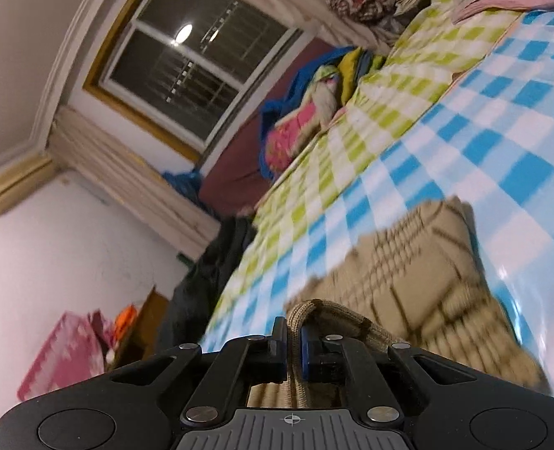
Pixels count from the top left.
Find the distance between point <197, 99> and the sweater at <417, 261>. (Use n/a if it's out of view.)
261.5 centimetres
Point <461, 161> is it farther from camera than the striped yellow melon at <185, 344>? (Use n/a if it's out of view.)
n/a
From the camera's viewpoint, is the checked cover at <541, 137> closer in than point <417, 128>? (Use n/a if it's out of view.)
yes
From the camera, how far is point <549, 170>?
20.1 centimetres
In this photo, does point <523, 258> lie less than 8 centimetres from the point the shot was taken from?
no
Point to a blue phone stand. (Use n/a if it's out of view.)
n/a
